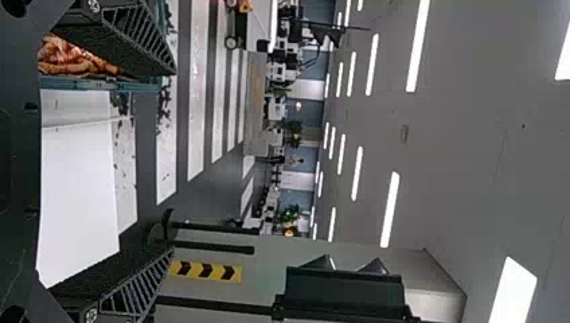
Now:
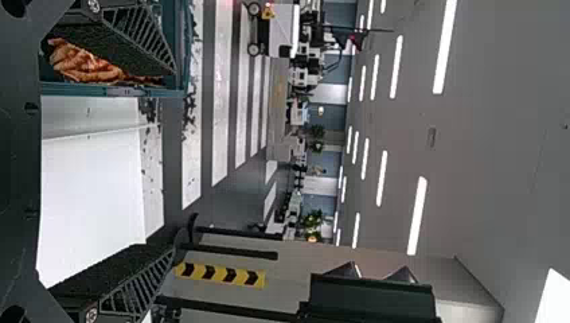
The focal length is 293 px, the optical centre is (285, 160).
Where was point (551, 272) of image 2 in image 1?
[508, 260]
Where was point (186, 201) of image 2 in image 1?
[160, 196]
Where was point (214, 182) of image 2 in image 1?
[190, 177]
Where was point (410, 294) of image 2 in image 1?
[382, 284]
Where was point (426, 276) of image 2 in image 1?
[397, 267]
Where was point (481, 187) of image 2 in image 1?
[449, 182]
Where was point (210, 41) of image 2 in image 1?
[186, 33]
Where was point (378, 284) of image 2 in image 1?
[351, 276]
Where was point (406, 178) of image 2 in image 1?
[380, 173]
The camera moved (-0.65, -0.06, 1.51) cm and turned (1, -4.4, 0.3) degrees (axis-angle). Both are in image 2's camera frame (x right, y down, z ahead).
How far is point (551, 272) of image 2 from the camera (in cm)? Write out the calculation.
In image 1: (508, 260)
Lens distortion: small
Corrected for the turn = (508, 260) rotated by (-1, 4.4, -0.3) degrees = (548, 271)
Shift in x = 548 - 551 = -3 px, too small to triangulate
Depth ≈ 187.1 cm
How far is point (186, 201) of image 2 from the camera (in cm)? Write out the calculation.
In image 1: (160, 196)
Lens distortion: small
Corrected for the turn = (160, 196) rotated by (-1, 4.4, -0.3) degrees = (186, 201)
Shift in x = 186 - 186 = 0 px, too small to triangulate
Depth ≈ 267.8 cm
